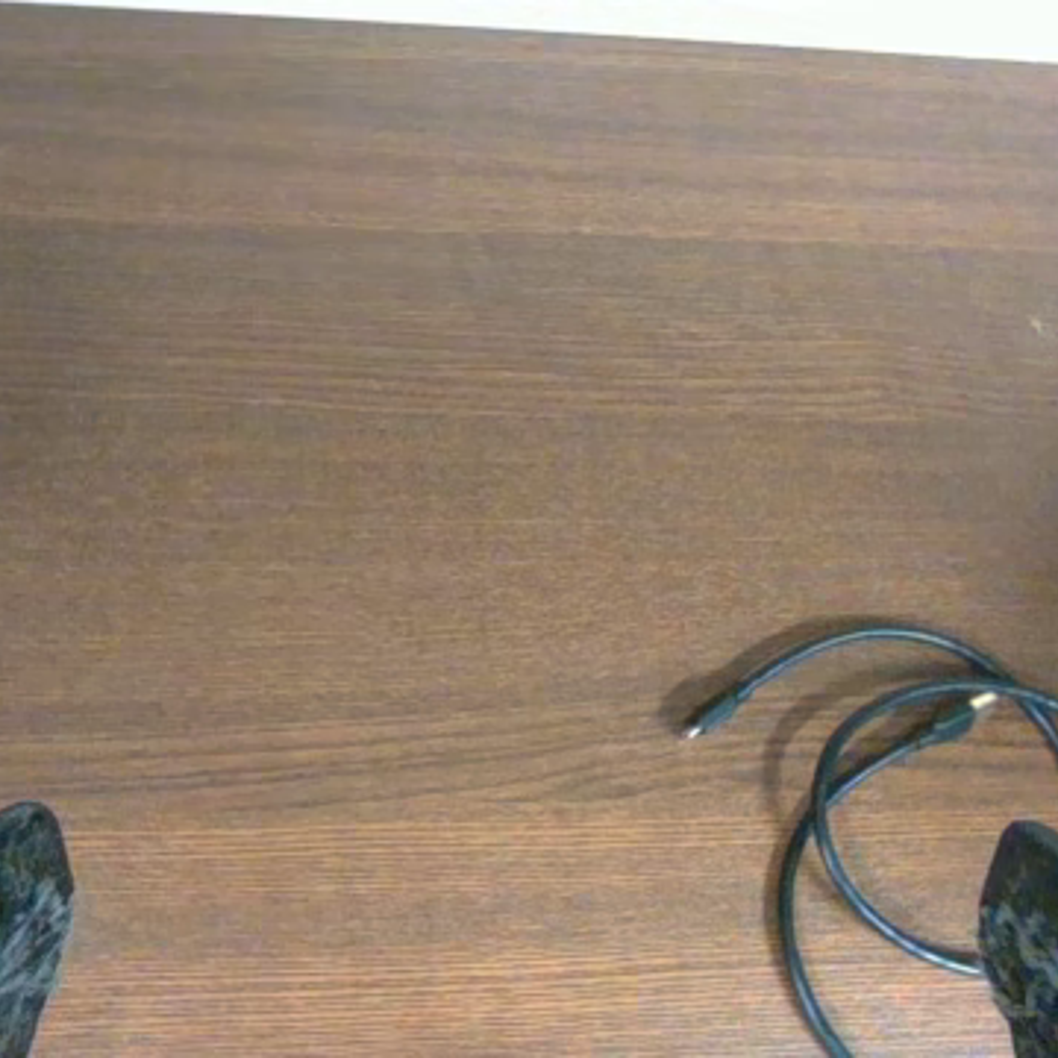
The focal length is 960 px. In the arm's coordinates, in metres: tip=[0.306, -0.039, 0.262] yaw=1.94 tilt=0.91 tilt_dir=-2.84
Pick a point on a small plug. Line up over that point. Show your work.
Small plug: pixel (715, 709)
Where the gripper would land: (472, 952)
Gap right in the image ~ 0.094 m
Gap up in the image ~ 0.089 m
Image right, in the arm's axes = (cos(yaw), sin(yaw)) = (cos(1.94), sin(1.94)) = (-0.361, 0.933)
Image up, in the arm's axes = (-sin(yaw), cos(yaw)) = (-0.933, -0.361)
Move = gap right * image right + gap up * image up = 0.094 * (-0.361, 0.933) + 0.089 * (-0.933, -0.361) = (-0.117, 0.056) m
Target = tip + move = (0.306, -0.039) + (-0.117, 0.056) = (0.189, 0.017) m
Distance to move = sqrt((-0.117)**2 + 0.056**2) = 0.130 m
Lined up already (within 0.02 m)? 0.130 >= 0.02, so no
